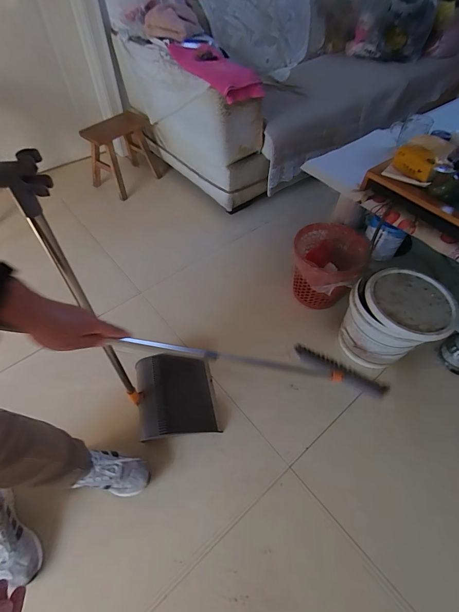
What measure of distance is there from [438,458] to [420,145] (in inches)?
32.41

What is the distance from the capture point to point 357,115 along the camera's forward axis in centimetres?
123.9

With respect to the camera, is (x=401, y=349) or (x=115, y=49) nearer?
(x=401, y=349)

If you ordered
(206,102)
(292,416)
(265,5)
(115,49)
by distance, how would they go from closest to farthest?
(292,416) < (206,102) < (265,5) < (115,49)

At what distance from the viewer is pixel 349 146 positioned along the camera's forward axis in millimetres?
996

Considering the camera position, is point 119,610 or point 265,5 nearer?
point 119,610

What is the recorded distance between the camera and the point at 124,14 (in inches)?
46.09

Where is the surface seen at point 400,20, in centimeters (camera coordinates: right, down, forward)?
(70.9, -118.5, 128.8)

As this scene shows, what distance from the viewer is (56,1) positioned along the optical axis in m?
1.477

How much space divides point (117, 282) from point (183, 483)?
82.3cm

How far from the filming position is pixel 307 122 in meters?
1.297

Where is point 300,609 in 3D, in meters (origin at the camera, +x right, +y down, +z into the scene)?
(0.156, 0.669, 0.684)

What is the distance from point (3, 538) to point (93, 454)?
9.12 inches

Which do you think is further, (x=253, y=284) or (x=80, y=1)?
(x=80, y=1)

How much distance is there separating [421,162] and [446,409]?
702 mm

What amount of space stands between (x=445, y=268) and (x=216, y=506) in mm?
1001

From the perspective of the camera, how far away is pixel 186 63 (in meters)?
1.101

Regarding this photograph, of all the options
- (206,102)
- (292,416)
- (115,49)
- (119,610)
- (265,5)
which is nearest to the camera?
(119,610)

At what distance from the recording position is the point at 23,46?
1.404 meters

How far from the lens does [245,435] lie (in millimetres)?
913

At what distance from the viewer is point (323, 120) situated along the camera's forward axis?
128.8 cm

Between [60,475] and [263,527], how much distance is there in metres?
0.493

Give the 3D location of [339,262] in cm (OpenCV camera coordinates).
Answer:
(40.1, -16.1, 113.1)
